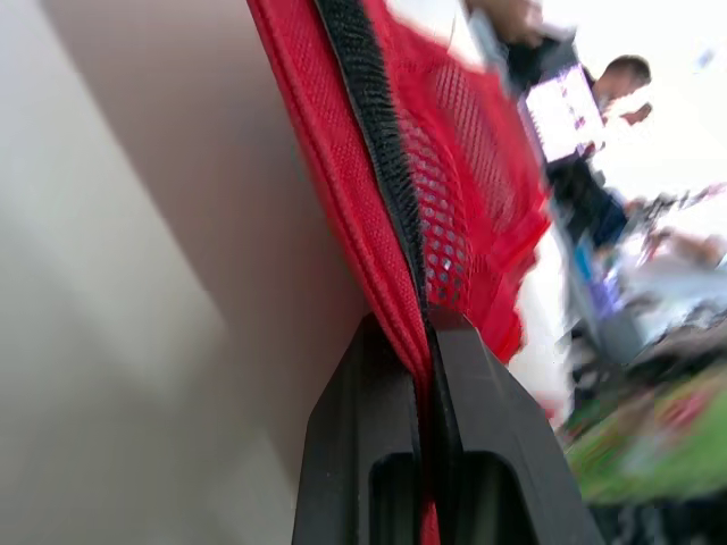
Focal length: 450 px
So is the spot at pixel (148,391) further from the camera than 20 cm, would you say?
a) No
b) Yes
a)
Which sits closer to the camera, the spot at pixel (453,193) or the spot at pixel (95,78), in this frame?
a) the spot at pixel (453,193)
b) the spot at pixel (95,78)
b)
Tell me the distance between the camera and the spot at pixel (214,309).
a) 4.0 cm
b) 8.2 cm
b)
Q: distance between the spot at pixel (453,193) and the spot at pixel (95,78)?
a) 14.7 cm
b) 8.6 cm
b)
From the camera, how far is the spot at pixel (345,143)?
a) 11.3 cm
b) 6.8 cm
b)
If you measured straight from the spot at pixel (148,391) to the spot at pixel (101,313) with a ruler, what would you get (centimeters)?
1.4 cm
